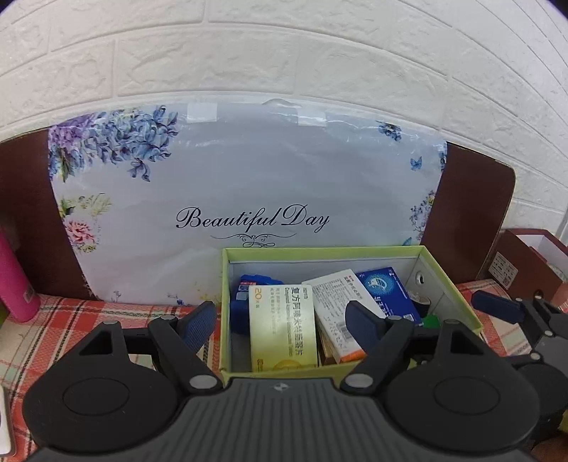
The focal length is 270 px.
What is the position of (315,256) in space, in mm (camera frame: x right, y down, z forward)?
(44, 20, 328)

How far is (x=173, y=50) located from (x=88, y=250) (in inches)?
10.21

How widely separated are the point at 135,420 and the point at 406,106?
1.166 feet

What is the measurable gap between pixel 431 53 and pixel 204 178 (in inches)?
12.48

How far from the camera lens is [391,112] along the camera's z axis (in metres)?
0.269

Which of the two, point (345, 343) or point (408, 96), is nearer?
point (345, 343)

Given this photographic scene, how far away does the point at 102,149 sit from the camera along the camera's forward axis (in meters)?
0.218

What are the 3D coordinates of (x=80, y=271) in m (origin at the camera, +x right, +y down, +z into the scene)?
(-0.283, 0.044, 0.293)

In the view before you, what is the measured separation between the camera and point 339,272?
0.317m

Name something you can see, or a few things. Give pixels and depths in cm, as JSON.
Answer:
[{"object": "white brick-pattern wall", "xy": [284, 53], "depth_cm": 22.1}, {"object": "green box", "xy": [449, 286], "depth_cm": 28.5}, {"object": "desk", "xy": [71, 320], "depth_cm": 28.0}]

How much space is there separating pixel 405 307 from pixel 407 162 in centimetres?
17.3

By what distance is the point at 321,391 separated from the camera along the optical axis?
0.057 metres

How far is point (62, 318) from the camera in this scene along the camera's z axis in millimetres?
277

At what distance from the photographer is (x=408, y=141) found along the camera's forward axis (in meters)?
0.267

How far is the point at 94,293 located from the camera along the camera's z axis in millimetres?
319

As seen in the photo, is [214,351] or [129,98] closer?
[129,98]

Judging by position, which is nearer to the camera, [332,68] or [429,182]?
[332,68]

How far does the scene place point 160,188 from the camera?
0.254 meters
